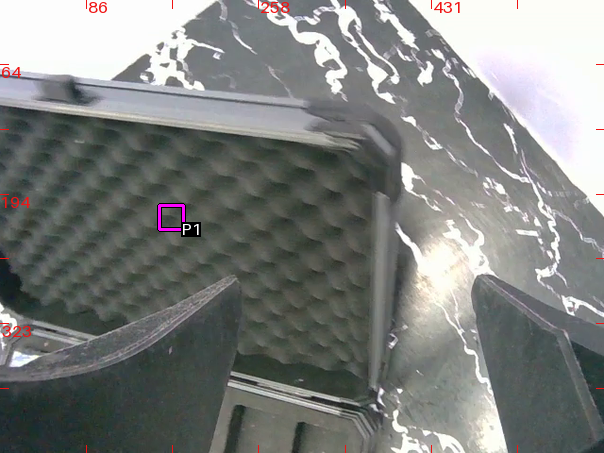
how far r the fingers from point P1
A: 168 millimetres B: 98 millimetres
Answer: A
